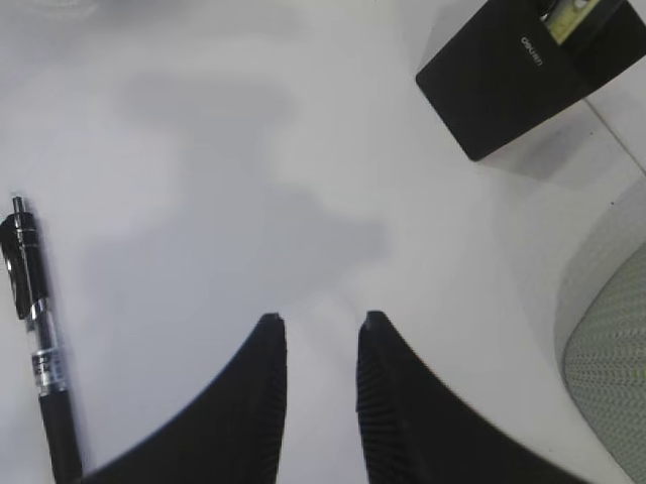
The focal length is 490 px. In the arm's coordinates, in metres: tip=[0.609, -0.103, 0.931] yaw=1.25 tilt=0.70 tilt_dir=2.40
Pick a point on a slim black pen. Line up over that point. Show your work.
Slim black pen: pixel (18, 231)
Where the gripper would land: (220, 326)
Offset right in the image ~ -0.094 m
Offset up in the image ~ 0.045 m
Image right, in the arm's axes = (cos(yaw), sin(yaw)) = (cos(1.25), sin(1.25)) = (0.315, 0.949)
Image up, in the arm's axes = (-sin(yaw), cos(yaw)) = (-0.949, 0.315)
Move = offset right * image right + offset up * image up = -0.094 * (0.315, 0.949) + 0.045 * (-0.949, 0.315) = (-0.072, -0.075) m
Goal = tip + move = (0.609, -0.103) + (-0.072, -0.075) = (0.537, -0.178) m
Distance to move = sqrt((-0.072)**2 + (-0.075)**2) = 0.104 m
Lined up already (within 0.02 m)? 0.104 >= 0.02, so no
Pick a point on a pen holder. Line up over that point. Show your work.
Pen holder: pixel (501, 78)
Where the gripper would land: (220, 326)
Offset right in the image ~ 0.152 m
Offset up in the image ~ 0.142 m
Image right, in the arm's axes = (cos(yaw), sin(yaw)) = (cos(1.25), sin(1.25)) = (0.315, 0.949)
Image up, in the arm's axes = (-sin(yaw), cos(yaw)) = (-0.949, 0.315)
Move = offset right * image right + offset up * image up = 0.152 * (0.315, 0.949) + 0.142 * (-0.949, 0.315) = (-0.087, 0.189) m
Goal = tip + move = (0.609, -0.103) + (-0.087, 0.189) = (0.522, 0.086) m
Distance to move = sqrt((-0.087)**2 + 0.189**2) = 0.208 m
Lined up already (within 0.02 m)? 0.208 >= 0.02, so no
